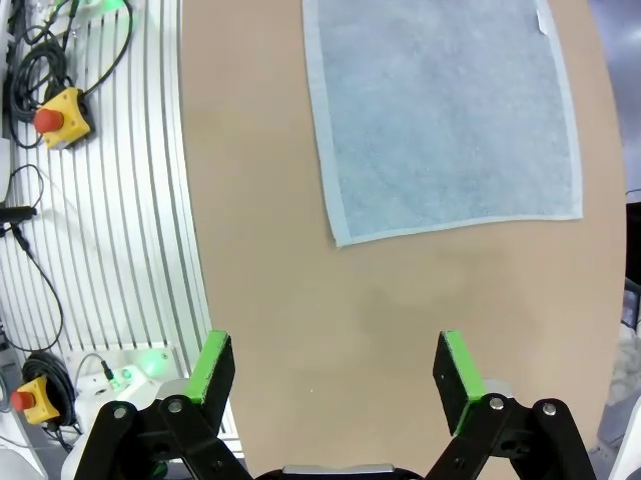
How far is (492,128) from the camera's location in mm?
382

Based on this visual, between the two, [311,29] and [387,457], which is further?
[387,457]

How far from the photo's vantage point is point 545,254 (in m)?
0.406

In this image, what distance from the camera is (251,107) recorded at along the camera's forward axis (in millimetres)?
369

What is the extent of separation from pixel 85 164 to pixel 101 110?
0.308 feet

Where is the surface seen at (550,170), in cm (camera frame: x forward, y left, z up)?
(39.1, -28.9, 9.9)

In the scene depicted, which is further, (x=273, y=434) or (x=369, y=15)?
(x=273, y=434)

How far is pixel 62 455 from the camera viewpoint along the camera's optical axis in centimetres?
55.1

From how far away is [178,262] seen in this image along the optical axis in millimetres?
530

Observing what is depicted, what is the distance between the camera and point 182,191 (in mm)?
516

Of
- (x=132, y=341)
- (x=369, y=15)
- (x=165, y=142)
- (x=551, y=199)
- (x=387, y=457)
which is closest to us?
(x=369, y=15)

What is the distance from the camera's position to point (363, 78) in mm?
370

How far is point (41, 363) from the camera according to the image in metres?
0.523

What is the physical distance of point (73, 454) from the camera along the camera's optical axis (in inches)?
13.08

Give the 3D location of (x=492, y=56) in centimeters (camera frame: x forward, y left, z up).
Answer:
(37.0, -20.9, 23.7)

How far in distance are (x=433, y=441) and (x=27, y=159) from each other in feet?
2.682

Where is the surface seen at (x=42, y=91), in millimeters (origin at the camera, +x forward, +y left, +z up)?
(474, 513, 288)

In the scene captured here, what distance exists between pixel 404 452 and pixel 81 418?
0.505 meters

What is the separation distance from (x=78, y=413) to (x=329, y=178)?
54.8 centimetres

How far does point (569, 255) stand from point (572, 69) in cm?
26.2

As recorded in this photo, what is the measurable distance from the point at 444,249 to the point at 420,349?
0.403 feet

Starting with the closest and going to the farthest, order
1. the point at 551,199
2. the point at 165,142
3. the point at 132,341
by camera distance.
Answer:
the point at 551,199 → the point at 165,142 → the point at 132,341

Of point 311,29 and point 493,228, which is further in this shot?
point 493,228
